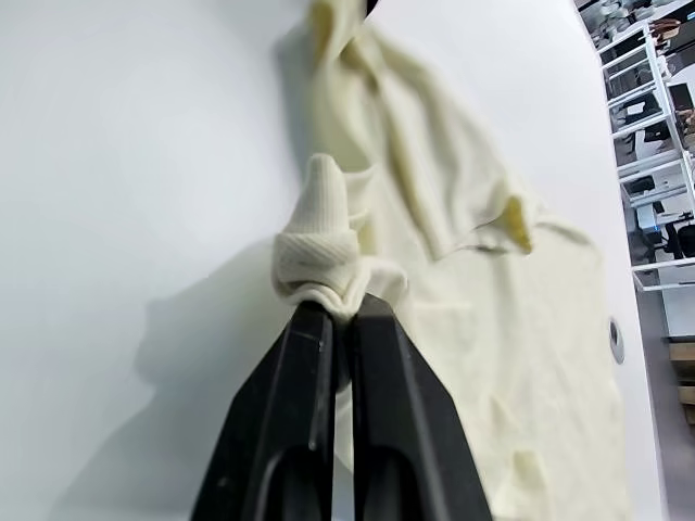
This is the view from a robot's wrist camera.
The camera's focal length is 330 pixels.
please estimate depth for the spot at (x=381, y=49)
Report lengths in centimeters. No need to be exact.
Around 20 cm
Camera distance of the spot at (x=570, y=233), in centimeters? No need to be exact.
Around 32 cm
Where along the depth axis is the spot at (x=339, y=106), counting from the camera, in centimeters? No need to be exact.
Around 16 cm
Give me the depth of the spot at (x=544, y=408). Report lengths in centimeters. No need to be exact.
Around 21 cm
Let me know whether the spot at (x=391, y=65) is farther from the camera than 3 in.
Yes
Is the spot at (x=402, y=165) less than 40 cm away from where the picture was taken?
Yes
